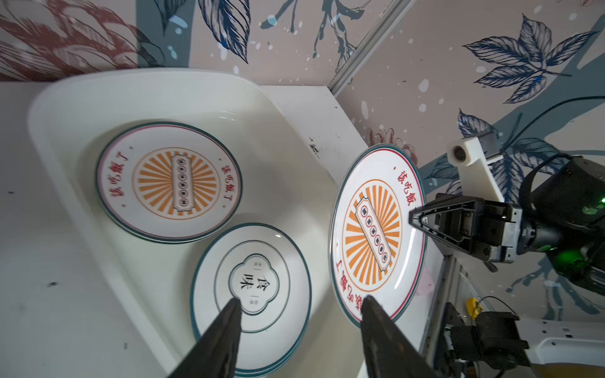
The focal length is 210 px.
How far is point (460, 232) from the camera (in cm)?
27.1
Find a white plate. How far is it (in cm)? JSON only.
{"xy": [253, 265], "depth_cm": 33.1}
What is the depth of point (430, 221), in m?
0.28
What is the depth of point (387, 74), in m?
0.72
